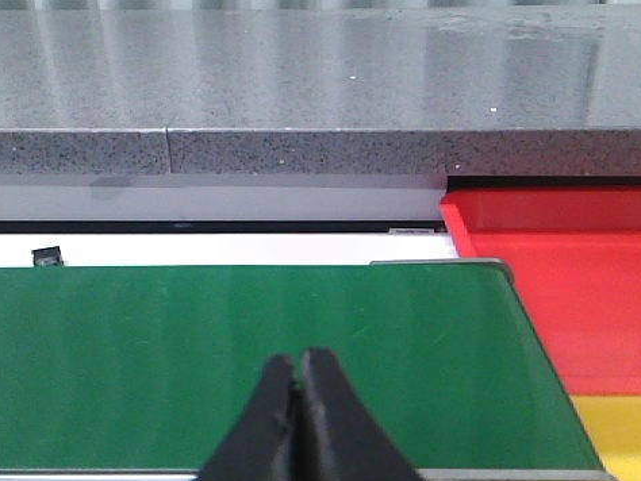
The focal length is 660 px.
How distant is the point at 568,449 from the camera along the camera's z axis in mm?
258

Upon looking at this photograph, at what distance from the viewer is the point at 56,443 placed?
10.23 inches

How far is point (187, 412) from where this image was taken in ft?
0.90

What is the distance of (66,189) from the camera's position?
0.56 metres

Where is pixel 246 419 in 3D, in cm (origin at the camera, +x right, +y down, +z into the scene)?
(-1.0, 2.4, 9.0)

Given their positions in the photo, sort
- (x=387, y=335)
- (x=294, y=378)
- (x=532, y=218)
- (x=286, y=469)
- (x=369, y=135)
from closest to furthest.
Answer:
(x=286, y=469)
(x=294, y=378)
(x=387, y=335)
(x=369, y=135)
(x=532, y=218)

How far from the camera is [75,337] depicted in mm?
320

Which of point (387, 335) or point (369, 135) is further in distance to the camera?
point (369, 135)

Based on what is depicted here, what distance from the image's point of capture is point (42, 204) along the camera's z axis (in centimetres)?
56.6

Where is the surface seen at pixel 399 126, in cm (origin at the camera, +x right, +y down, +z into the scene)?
(6.0, -8.8, 51.1)

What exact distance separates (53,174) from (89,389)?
0.967ft

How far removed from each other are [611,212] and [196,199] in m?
0.34

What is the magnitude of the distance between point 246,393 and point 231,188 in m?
0.29

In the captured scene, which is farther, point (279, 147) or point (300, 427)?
point (279, 147)

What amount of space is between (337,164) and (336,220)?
6.7cm

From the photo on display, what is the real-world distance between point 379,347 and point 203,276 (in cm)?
11.1

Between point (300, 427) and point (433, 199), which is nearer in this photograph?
point (300, 427)

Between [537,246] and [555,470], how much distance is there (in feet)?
1.01

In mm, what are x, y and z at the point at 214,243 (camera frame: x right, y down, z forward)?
(-88, 3, 548)

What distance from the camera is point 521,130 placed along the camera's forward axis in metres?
0.50

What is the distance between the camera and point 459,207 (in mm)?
543

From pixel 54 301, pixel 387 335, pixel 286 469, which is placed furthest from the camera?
pixel 54 301

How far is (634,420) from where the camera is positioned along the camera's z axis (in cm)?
34.1
